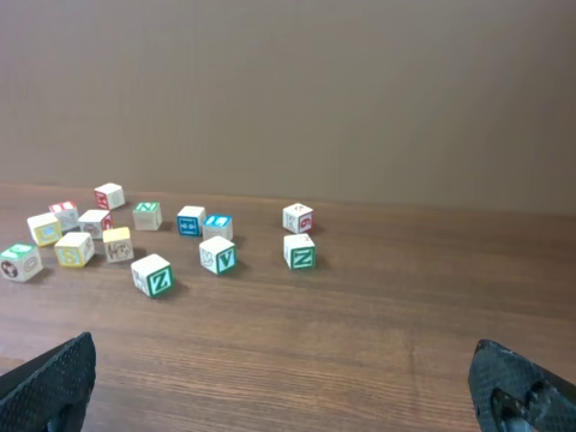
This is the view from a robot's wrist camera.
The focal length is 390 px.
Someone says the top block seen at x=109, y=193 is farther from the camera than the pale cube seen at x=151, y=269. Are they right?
yes

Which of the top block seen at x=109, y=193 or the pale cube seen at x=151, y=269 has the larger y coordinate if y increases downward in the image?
the pale cube

